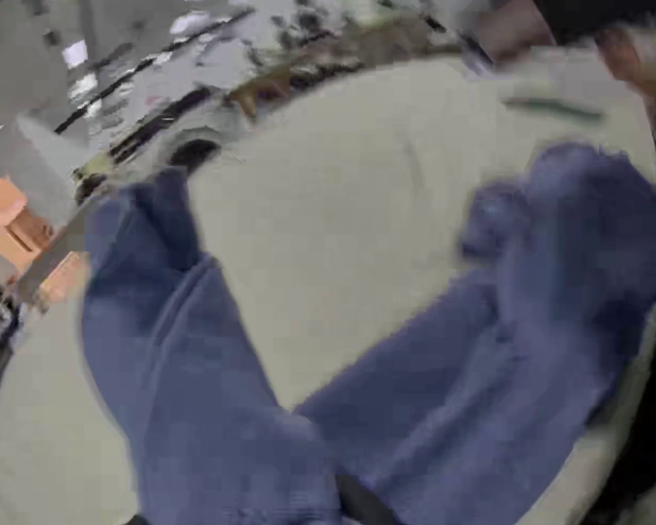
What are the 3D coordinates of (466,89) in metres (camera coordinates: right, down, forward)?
(0.286, -0.341, 0.518)

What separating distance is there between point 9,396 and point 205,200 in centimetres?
69.0

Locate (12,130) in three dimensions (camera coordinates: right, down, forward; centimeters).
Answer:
(-549.7, -282.3, 318.6)

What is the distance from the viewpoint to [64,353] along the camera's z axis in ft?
1.312

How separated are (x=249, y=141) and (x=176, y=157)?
62.0 centimetres

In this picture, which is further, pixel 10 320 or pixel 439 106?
pixel 10 320

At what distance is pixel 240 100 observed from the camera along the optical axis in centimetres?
137.5

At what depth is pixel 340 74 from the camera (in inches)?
152.16

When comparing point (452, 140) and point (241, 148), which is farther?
point (241, 148)

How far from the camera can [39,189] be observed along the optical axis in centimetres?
383.3

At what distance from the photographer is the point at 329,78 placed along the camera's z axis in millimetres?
3927

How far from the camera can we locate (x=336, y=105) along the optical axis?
0.761 meters

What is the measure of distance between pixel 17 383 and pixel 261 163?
0.781 m

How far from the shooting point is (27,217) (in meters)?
3.899

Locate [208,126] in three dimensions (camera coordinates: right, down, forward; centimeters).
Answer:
(-53.1, -66.8, 129.8)

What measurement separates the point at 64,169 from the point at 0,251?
86.37 inches

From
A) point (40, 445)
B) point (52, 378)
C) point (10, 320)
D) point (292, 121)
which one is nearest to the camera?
point (40, 445)

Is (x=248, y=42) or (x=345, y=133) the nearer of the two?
(x=345, y=133)

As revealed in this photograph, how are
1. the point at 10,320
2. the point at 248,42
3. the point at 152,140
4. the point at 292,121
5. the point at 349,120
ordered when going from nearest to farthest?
the point at 349,120
the point at 292,121
the point at 152,140
the point at 10,320
the point at 248,42

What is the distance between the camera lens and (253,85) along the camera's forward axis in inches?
53.13

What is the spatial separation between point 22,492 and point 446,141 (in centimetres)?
74.4

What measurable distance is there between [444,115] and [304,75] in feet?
16.647

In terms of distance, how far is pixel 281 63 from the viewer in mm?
1373
